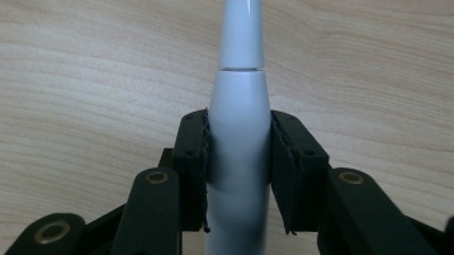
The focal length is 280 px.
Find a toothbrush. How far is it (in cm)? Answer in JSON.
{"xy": [239, 109], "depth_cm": 8.7}
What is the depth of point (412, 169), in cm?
16.6
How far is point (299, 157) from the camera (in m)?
0.074
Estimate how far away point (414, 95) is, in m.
0.171
